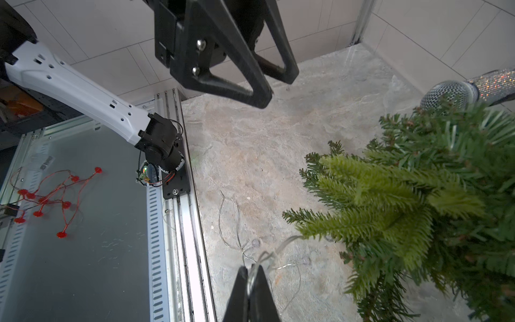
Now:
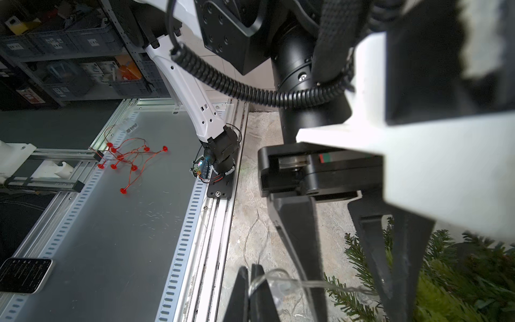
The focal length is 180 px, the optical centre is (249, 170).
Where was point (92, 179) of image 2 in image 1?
[14, 240]
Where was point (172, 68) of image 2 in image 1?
[59, 63]
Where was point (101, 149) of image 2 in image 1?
[13, 200]
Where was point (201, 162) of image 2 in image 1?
[146, 167]
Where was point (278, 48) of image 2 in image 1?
moved
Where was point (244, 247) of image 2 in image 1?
[219, 230]
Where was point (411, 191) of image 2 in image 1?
moved
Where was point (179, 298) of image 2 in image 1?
[170, 309]
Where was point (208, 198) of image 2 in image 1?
[167, 200]
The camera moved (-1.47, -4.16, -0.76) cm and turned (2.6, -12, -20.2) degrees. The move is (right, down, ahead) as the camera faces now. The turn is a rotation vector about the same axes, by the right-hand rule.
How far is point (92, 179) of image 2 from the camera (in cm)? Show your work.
Match in image 1: (14, 240)
Lens distortion: small, but non-square pixels can throw off triangulation
Depth: about 61.4 cm
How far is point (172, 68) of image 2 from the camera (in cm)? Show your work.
Match in image 1: (59, 63)
Lens distortion: small, but non-square pixels can throw off triangulation
Depth: about 35.0 cm
